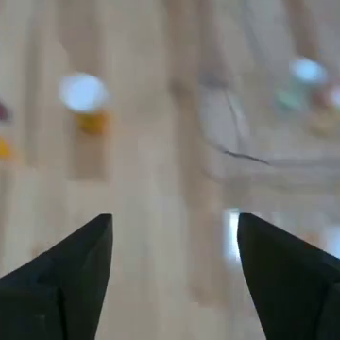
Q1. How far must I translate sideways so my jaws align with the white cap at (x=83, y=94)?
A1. 7.1 cm left

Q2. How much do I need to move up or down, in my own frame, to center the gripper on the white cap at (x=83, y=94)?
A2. 1.7 cm up

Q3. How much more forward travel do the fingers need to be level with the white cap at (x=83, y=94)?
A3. 24.0 cm

